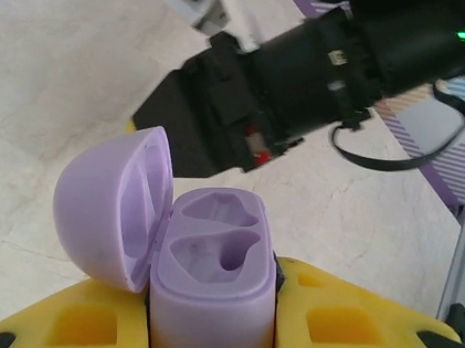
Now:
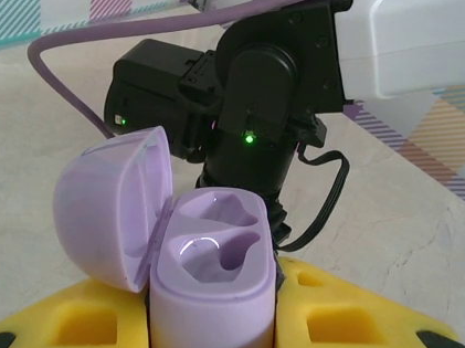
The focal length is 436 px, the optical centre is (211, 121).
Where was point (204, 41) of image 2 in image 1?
out of view
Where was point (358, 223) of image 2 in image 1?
[312, 143]
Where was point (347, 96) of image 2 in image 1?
moved
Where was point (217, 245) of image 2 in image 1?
moved
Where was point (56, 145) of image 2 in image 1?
out of view
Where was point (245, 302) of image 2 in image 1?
moved
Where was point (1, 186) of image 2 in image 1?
out of view
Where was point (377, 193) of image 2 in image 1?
hidden
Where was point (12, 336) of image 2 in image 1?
on the gripper
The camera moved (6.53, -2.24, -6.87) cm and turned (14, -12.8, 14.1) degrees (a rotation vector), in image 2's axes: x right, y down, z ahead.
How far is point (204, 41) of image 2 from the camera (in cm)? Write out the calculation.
In image 1: out of view, so can't triangulate
Depth ≈ 73.1 cm
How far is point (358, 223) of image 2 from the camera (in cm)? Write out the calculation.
In image 1: (312, 143)
Lens distortion: small
Without the rotation = (312, 143) rotated by (-14, 12.8, -14.1) degrees = (445, 217)
Disparity in x = 445 - 358 = 87 px
Pixels from centre = 445 - 211 = 234 px
Depth = (focal length · move right - pixels from centre · move ahead) / disparity = (436 · 6.53 - 234 · (-6.87)) / 87 = (2847.08 - (-1607.58)) / 87 = 4454.66 / 87 = 51.2 cm
